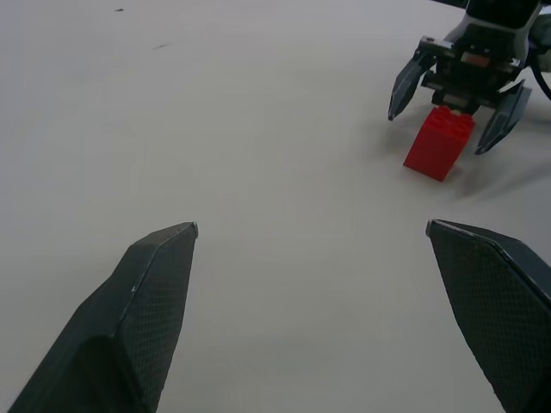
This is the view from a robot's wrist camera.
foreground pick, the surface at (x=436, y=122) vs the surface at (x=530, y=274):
The surface at (x=530, y=274)
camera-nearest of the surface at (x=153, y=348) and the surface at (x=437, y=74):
The surface at (x=153, y=348)
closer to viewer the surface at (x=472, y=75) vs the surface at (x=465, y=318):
The surface at (x=465, y=318)
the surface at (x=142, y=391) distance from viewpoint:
6.2 cm
